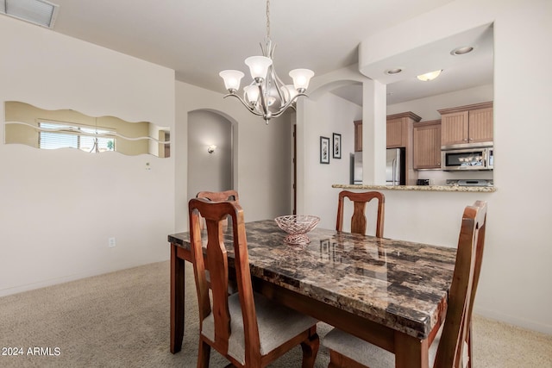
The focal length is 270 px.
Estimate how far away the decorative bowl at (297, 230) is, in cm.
164.3
